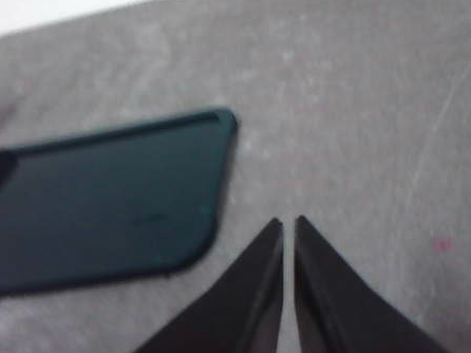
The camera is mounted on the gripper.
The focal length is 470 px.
Q: So is the dark tray located at (78, 205) left of the fingers, or right of them?
A: Left, that's it.
